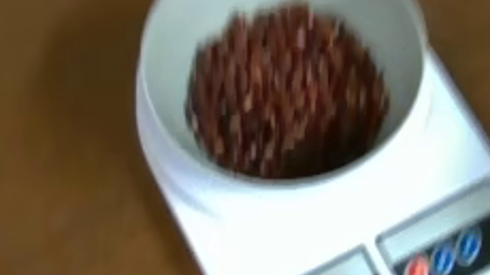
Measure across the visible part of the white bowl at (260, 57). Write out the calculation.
Real size ≈ 12.1 cm
Opposite edges: (140, 61), (424, 53)
Size in pixels = √((424 − 140)² + (61 − 53)²) = 284 px
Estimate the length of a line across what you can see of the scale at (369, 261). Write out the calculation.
Real size ≈ 15.4 cm
Opposite edges: (181, 229), (450, 82)
Size in pixels = √((450 − 181)² + (229 − 82)²) = 307 px
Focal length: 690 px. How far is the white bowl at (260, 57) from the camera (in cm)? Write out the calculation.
Depth = focal length × real size / size in pixels = 690 × 12.1 / 284 = 29.4 cm
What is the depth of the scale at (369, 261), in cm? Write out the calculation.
Depth = focal length × real size / size in pixels = 690 × 15.4 / 307 = 34.6 cm
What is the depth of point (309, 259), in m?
0.33
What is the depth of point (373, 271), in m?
0.33
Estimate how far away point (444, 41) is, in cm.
38.5
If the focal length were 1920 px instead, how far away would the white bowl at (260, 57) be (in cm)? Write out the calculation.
Depth = focal length × real size / size in pixels = 1920 × 12.1 / 284 = 81.8 cm
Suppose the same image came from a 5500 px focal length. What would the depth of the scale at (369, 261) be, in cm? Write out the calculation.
Depth = focal length × real size / size in pixels = 5500 × 15.4 / 307 = 275.9 cm
